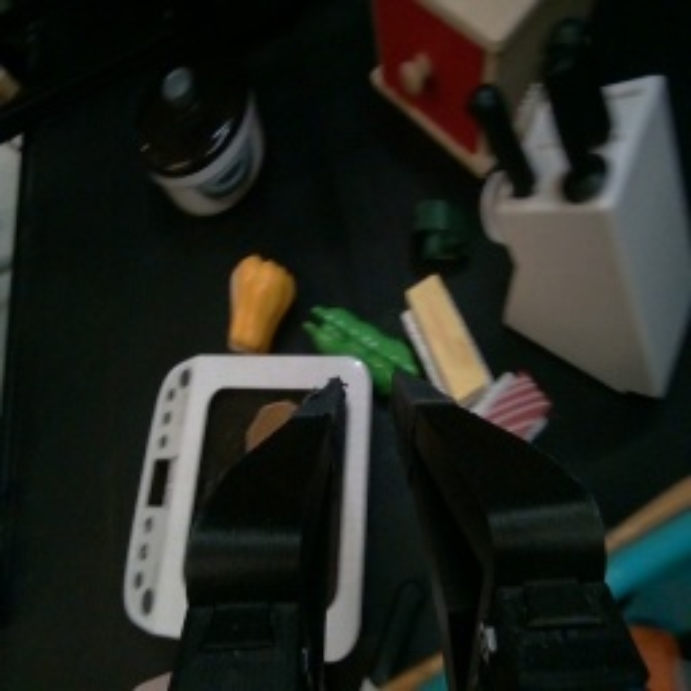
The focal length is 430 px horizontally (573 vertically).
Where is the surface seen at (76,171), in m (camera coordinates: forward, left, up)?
(0.487, 0.314, 0.150)

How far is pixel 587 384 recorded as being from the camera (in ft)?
1.003

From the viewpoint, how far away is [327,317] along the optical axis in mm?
338

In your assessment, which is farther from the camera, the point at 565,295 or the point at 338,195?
the point at 338,195

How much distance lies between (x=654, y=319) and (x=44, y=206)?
58.8cm

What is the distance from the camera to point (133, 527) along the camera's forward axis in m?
0.323

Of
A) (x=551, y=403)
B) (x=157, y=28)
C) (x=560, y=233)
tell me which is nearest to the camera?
(x=560, y=233)

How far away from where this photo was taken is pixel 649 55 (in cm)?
37.4

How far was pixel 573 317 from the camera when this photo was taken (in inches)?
11.04

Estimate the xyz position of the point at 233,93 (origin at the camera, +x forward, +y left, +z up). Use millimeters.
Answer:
(372, 101, 165)

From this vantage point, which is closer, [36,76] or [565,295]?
[565,295]

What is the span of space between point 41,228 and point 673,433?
607mm

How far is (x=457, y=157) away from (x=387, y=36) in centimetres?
10.1

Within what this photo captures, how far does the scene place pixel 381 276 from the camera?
36.6 centimetres

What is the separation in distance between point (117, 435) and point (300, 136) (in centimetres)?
27.7

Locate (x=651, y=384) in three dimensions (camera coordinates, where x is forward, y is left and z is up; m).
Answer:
(0.276, -0.200, -0.020)

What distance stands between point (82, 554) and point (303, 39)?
1.457ft

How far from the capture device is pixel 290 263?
0.389 m

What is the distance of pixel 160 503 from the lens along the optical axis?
1.066 ft

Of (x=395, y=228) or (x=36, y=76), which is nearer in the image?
(x=395, y=228)

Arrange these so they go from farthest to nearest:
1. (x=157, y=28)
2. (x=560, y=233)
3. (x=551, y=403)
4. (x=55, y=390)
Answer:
(x=157, y=28) > (x=55, y=390) > (x=551, y=403) > (x=560, y=233)

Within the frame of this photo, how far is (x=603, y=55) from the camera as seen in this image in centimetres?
38.3

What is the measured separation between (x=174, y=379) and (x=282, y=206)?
0.158 metres
